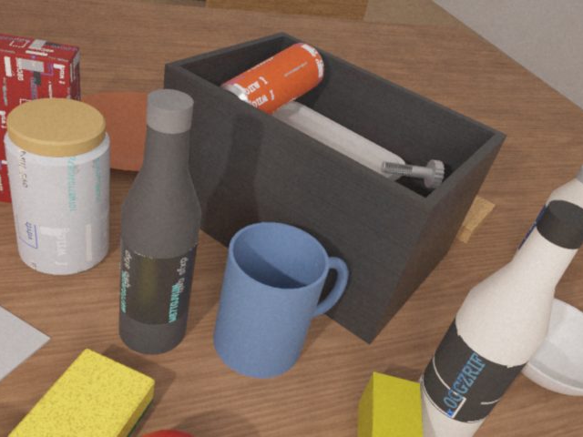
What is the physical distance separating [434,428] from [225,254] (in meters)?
0.272

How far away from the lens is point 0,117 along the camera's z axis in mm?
528

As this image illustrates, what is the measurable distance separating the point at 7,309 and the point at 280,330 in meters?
0.246

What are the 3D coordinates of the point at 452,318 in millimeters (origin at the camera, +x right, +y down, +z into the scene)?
(173, 107, 593)

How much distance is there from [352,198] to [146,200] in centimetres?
18.0

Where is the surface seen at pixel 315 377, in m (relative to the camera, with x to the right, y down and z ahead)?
(0.022, 0.143, 0.495)

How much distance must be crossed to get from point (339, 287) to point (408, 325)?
0.111 meters

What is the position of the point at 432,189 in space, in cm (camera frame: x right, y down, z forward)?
(16.5, -3.4, 64.6)

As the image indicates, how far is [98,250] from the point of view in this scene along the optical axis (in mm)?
532

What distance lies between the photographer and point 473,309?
15.69 inches

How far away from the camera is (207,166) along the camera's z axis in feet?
1.876

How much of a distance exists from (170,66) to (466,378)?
1.285 ft

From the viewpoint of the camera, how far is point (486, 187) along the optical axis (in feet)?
2.740

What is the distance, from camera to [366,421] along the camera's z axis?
0.438 metres

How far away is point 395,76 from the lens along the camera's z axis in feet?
3.679

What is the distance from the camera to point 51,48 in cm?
51.2

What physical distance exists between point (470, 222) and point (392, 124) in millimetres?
172

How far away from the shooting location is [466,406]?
429mm
